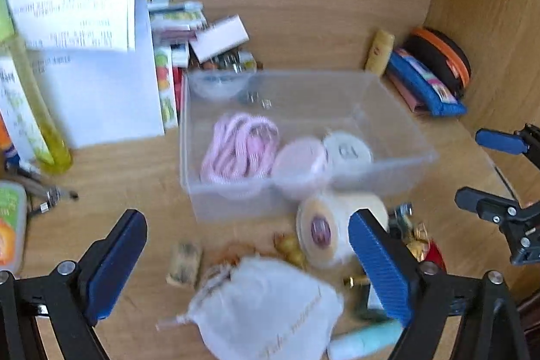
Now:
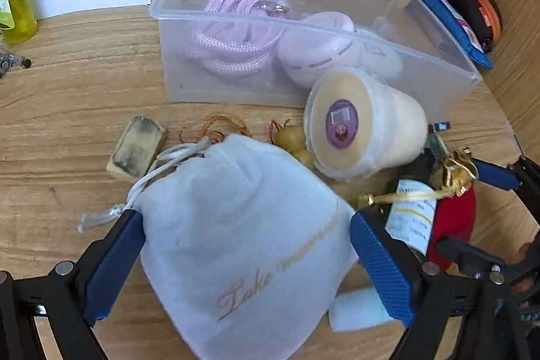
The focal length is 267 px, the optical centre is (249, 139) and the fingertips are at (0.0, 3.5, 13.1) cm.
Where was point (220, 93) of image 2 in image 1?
[235, 214]
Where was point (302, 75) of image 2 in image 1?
[291, 194]
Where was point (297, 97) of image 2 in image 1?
[290, 210]
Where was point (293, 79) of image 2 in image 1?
[285, 197]
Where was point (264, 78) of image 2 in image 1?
[265, 199]
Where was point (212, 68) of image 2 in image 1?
[226, 196]
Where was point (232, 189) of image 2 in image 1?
[252, 294]
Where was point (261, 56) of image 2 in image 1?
[260, 183]
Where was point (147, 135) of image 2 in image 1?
[191, 258]
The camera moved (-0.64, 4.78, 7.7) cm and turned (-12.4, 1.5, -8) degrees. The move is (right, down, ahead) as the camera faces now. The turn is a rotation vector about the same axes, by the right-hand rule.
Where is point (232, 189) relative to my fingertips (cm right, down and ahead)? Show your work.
Match in image 1: (252, 294)
Lens distortion: too large to triangulate
Depth ≈ 11.3 cm
Right of the camera = (x - centre x) × depth / focal length = (232 - 249) × 11.3 / 267 = -0.7 cm
Down from the camera = (y - centre y) × depth / focal length = (189 - 139) × 11.3 / 267 = 2.1 cm
Offset = (right, down, depth) - fingertips = (-0.7, 2.1, 11.3) - (0.0, 3.5, 13.1) = (-0.7, -1.4, -1.8) cm
Between the fingers? maybe
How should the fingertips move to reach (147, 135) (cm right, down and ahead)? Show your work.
Match in image 1: (191, 258)
Lens distortion: too large to triangulate
Depth ≈ 15.0 cm
Right of the camera ≈ -6.0 cm
Down from the camera ≈ -0.3 cm
Offset = (right, down, depth) - fingertips = (-6.0, -0.3, 15.0) - (0.0, 3.5, 13.1) = (-6.0, -3.8, 1.9) cm
Between the fingers? no
